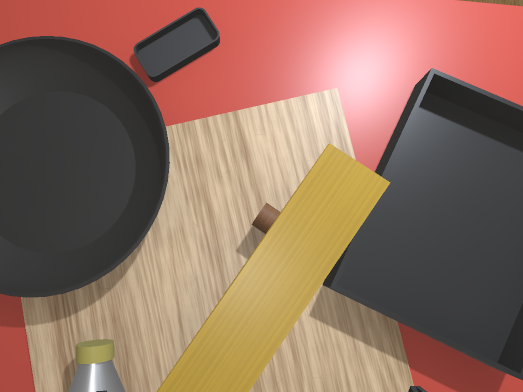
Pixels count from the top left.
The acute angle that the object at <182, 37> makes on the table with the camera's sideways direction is 32°.
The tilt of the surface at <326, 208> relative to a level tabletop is 0°.
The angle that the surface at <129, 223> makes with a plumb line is 60°.
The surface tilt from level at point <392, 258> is 0°.
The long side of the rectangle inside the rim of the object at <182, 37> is 0.075 meters.
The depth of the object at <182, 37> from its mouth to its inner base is 0.008 meters.
